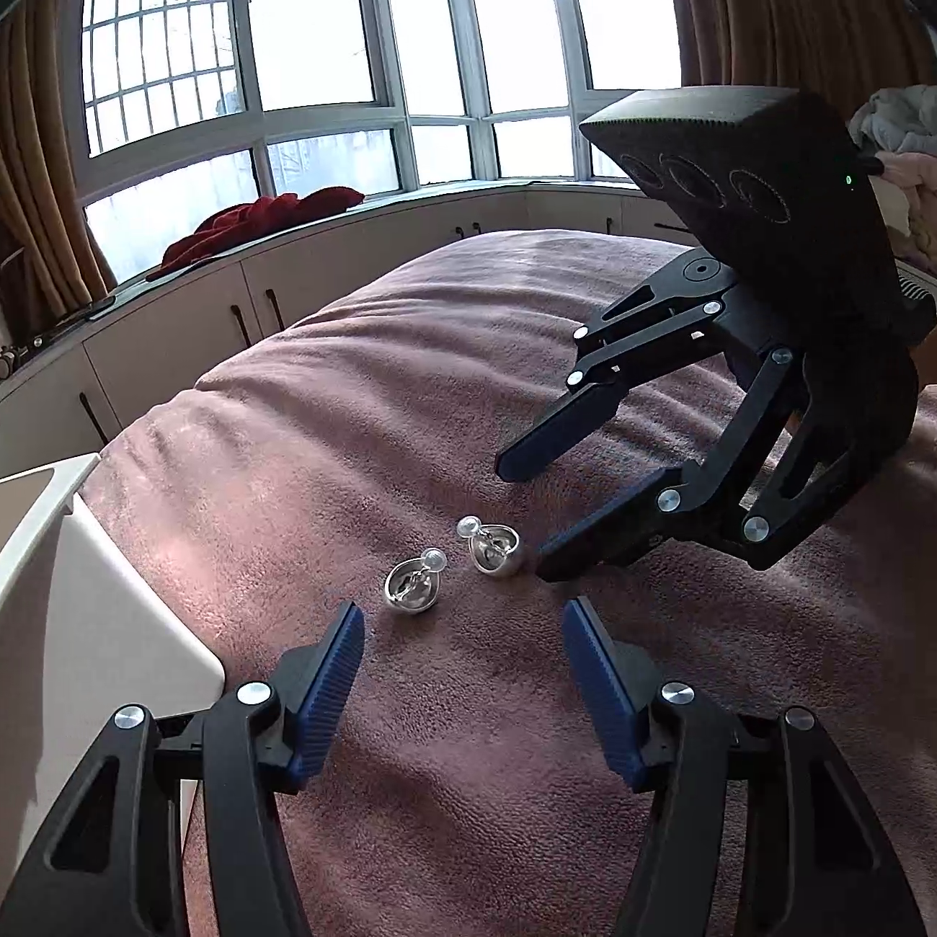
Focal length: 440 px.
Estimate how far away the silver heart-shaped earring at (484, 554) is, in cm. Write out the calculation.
True size ≈ 1.9 cm
Edge pixels: (480, 571), (494, 524)
Size in pixels = √((494 - 480)² + (571 - 524)²) = 49 px
Distance = focal length × true size / size in pixels = 440 × 1.9 / 49 = 17.1 cm
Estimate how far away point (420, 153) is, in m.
1.566
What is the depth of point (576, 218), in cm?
120.9
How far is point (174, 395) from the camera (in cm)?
71.7
